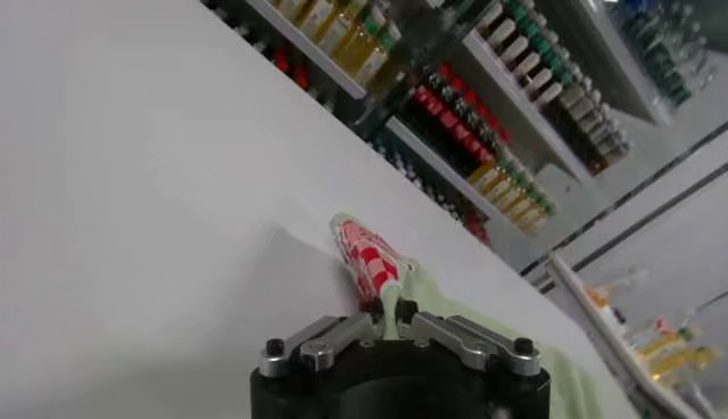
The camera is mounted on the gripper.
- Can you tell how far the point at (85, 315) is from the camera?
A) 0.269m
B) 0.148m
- B
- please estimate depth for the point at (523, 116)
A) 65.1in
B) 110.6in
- A
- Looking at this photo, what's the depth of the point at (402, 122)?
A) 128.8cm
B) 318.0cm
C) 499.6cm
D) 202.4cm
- A
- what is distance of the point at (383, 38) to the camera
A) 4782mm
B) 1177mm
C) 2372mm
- B
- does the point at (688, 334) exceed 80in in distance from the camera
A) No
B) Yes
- A
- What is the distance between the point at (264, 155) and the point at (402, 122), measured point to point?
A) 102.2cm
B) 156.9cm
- A
